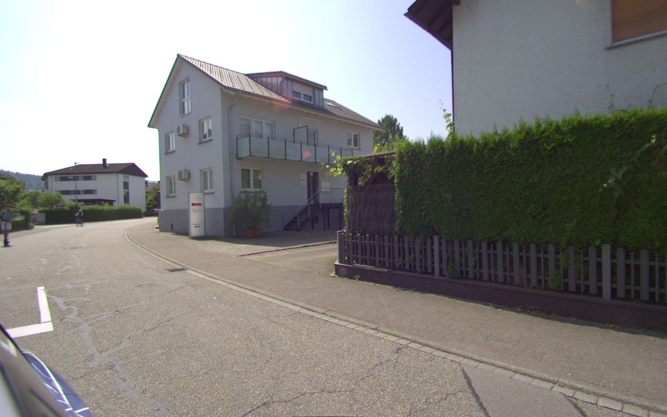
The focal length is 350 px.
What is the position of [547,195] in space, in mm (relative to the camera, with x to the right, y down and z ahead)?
(2967, -152, 4695)

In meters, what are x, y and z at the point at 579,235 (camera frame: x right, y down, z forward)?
(3.20, 0.34, 4.43)

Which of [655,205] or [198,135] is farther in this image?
[198,135]

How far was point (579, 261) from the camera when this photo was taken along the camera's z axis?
443 centimetres

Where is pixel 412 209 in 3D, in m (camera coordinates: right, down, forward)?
(1.49, 0.03, 6.14)

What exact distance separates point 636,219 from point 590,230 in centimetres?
46

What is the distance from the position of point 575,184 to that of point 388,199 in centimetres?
304

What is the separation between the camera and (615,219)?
4206 millimetres

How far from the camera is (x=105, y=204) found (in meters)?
61.5

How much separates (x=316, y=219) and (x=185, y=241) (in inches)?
333

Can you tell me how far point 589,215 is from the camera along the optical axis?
437 cm

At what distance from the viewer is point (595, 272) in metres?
4.41

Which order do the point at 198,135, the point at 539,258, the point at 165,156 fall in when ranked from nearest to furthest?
1. the point at 539,258
2. the point at 198,135
3. the point at 165,156

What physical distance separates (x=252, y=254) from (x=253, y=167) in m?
8.25

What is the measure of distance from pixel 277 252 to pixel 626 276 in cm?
956

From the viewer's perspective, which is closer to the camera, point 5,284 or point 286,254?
point 5,284

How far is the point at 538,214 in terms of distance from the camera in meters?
4.77

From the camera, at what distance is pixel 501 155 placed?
5.04m

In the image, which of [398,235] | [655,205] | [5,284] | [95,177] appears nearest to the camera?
[655,205]

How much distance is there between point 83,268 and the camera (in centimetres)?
985

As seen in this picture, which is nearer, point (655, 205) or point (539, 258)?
point (655, 205)

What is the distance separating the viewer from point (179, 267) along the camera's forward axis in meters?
9.97

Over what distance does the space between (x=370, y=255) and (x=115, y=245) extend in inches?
593
